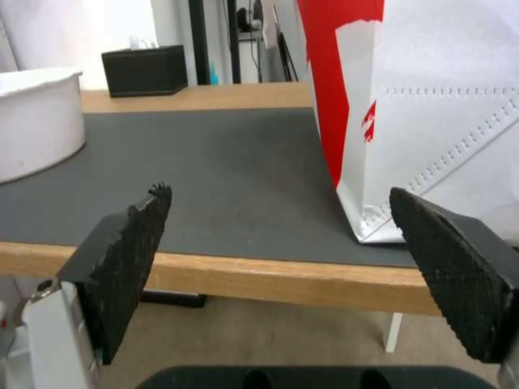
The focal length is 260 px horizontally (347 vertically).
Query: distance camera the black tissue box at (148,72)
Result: ~0.748 meters
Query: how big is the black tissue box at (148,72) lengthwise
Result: ~0.229 meters
